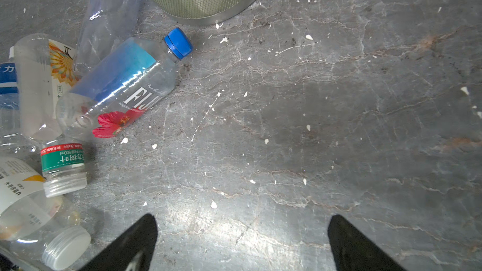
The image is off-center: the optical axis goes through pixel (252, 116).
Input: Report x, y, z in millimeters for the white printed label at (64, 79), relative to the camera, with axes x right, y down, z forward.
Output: -250, -53, 249
